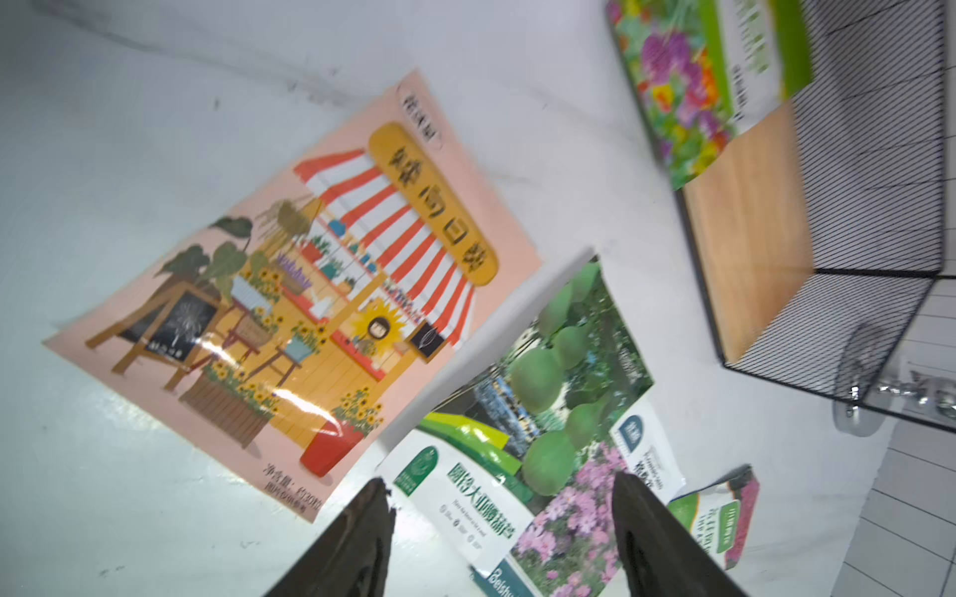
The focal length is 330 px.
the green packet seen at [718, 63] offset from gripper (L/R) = Right 0.152 m
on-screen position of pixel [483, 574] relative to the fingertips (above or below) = Below
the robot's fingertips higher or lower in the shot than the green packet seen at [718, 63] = Lower
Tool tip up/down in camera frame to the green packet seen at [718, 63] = Up
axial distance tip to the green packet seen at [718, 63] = 0.194 m
